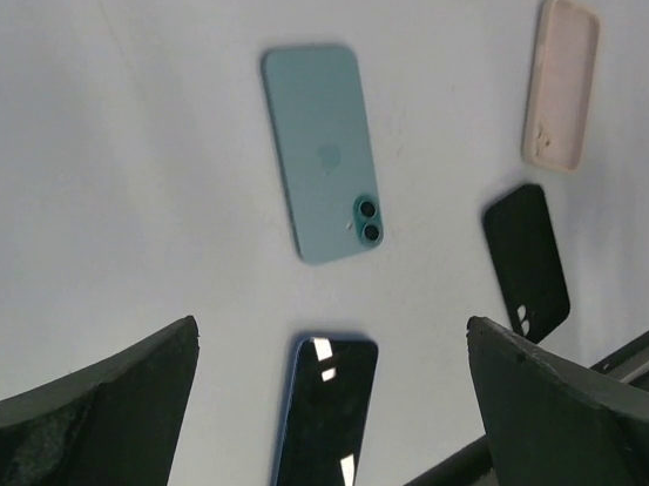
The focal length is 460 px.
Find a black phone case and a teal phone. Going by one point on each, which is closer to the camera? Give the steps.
Black phone case: pixel (516, 222), depth ≈ 42.6 cm
Teal phone: pixel (313, 87), depth ≈ 31.7 cm
Compare the depths: 31.7 < 42.6
Answer: teal phone
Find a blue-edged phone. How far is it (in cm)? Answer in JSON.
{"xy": [326, 404], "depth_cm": 34.7}
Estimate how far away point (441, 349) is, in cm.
40.7
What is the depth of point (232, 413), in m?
0.32
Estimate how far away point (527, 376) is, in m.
0.10
